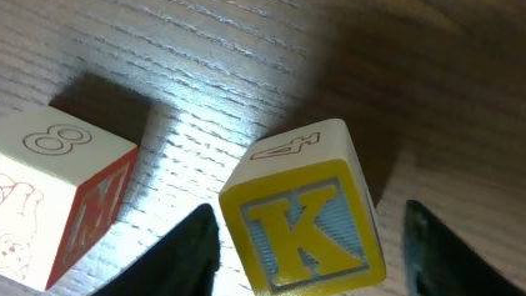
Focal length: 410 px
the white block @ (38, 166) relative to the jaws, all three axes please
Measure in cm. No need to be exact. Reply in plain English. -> Roughly 6 cm to the left, 2 cm up and 0 cm forward.
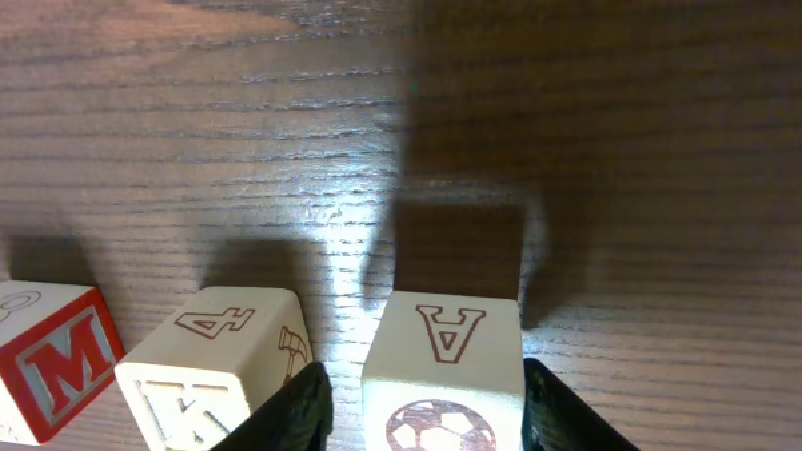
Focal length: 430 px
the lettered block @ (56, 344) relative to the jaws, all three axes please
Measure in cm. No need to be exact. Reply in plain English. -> Roughly 9 cm to the left, 0 cm up and 2 cm forward.
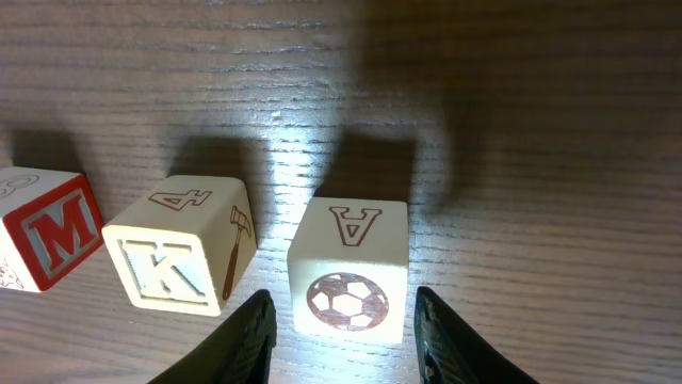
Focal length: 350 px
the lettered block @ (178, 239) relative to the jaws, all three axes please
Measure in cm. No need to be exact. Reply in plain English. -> Roughly 4 cm to the left, 2 cm up and 0 cm forward.
